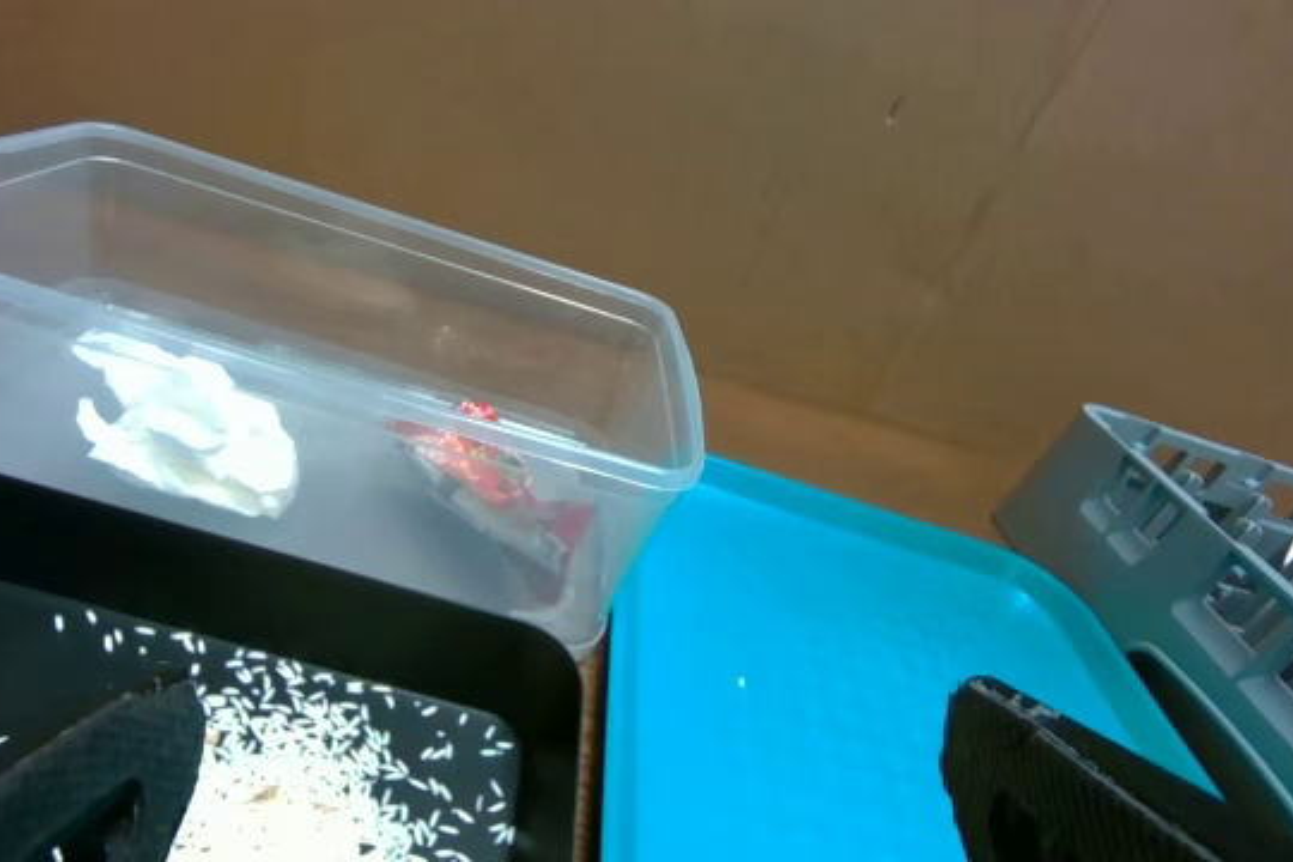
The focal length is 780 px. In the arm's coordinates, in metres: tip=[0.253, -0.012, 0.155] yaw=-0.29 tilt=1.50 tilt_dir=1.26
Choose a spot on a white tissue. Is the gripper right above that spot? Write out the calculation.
White tissue: pixel (199, 441)
Going straight down, the gripper lands: below the image
Offset right in the image ~ -0.107 m
Offset up in the image ~ 0.169 m
Image right, in the arm's axes = (cos(yaw), sin(yaw)) = (cos(-0.29), sin(-0.29)) = (0.958, -0.286)
Image up, in the arm's axes = (-sin(yaw), cos(yaw)) = (0.286, 0.958)
Move = offset right * image right + offset up * image up = -0.107 * (0.958, -0.286) + 0.169 * (0.286, 0.958) = (-0.054, 0.193) m
New position = tip + move = (0.253, -0.012) + (-0.054, 0.193) = (0.199, 0.181) m
Distance to move = sqrt((-0.054)**2 + 0.193**2) = 0.200 m
Lined up (within 0.02 m)? 0.200 >= 0.02, so no
